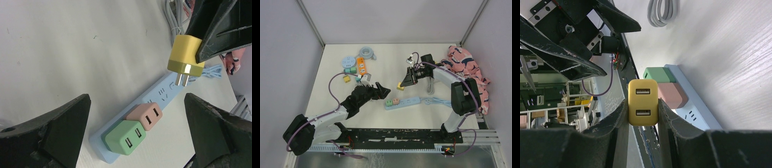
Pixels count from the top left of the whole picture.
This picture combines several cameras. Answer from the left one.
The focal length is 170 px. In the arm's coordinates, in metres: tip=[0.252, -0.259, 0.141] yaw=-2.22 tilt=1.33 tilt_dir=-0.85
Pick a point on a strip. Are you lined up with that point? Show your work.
Strip: at (165, 92)
Where the gripper would land if lowered vertically: (82, 115)
Error right in the image ≈ 0.146 m
Error up in the image ≈ 0.052 m
Image right, in the arm's axes = (cos(yaw), sin(yaw)) = (cos(-2.22), sin(-2.22)) = (-0.605, -0.797)
Image up, in the arm's axes = (-sin(yaw), cos(yaw)) = (0.797, -0.605)
Move = error right × image right + error up × image up = 0.146 × (-0.605, -0.797) + 0.052 × (0.797, -0.605) = (-0.047, -0.148) m
Goal = tip + move = (0.252, -0.259) + (-0.047, -0.148) = (0.205, -0.407) m
Distance to move = √((-0.047)² + (-0.148)²) = 0.155 m
Lined up (within 0.02 m)? 0.155 ≥ 0.02, so no
